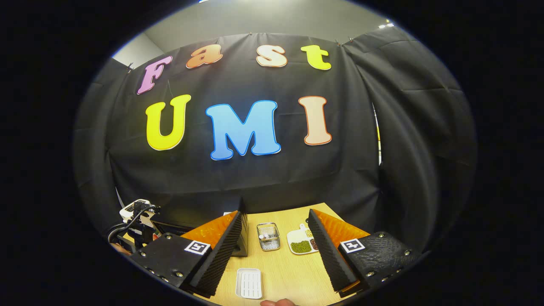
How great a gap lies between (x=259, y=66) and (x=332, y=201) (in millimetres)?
931

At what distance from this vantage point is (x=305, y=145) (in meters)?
0.64

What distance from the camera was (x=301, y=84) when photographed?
1.981 ft

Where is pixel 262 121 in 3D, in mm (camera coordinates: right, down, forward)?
(-51, -177, 595)

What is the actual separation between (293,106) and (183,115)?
0.55 metres

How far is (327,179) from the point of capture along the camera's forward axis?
26.37 inches

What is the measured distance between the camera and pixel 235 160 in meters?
0.59

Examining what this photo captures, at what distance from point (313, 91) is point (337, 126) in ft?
0.82

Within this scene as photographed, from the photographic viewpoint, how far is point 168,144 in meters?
0.53

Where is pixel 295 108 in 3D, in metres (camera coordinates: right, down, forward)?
(0.108, -0.264, 0.612)

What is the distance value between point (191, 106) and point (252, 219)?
2.294 feet

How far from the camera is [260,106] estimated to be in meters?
0.59

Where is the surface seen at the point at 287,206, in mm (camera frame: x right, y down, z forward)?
(76, 295, 654)

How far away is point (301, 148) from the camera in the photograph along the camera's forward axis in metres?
0.63

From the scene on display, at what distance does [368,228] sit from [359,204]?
22.4 cm

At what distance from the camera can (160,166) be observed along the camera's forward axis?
528mm

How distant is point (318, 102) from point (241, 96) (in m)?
0.39

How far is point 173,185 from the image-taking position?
0.55 meters
